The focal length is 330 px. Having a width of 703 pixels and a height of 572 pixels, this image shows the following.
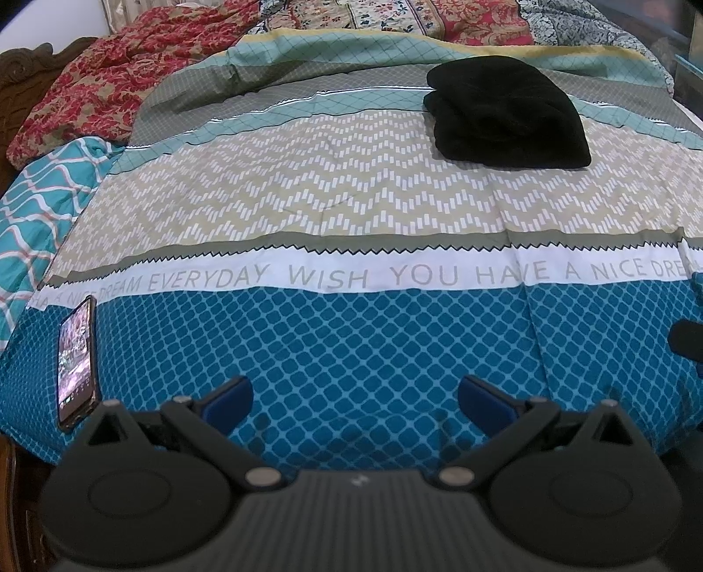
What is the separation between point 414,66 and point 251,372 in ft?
1.945

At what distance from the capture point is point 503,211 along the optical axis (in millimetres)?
284

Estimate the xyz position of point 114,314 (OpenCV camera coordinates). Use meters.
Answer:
(-0.259, 0.011, 0.274)

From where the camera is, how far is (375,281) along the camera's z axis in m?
0.256

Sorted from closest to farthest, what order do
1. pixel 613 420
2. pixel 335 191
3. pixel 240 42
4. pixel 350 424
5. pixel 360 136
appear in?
pixel 613 420, pixel 350 424, pixel 335 191, pixel 360 136, pixel 240 42

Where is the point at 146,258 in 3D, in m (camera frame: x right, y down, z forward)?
(-0.242, -0.052, 0.310)

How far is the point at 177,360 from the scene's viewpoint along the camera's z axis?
229mm

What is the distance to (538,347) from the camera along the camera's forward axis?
0.664 feet

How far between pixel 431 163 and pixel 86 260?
19.14 inches

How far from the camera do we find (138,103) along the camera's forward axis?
0.535 m

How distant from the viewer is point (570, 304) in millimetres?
217

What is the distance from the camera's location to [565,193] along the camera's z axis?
291mm

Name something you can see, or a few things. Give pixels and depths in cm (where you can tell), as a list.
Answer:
- phone (77, 361)
- bedspread (352, 335): 23.2 cm
- black pants (505, 112): 29.1 cm

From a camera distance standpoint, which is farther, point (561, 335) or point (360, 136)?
point (360, 136)

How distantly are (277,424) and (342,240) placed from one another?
16.2 centimetres

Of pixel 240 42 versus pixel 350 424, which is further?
pixel 240 42

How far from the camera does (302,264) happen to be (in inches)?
10.66

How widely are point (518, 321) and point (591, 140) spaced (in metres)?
0.338
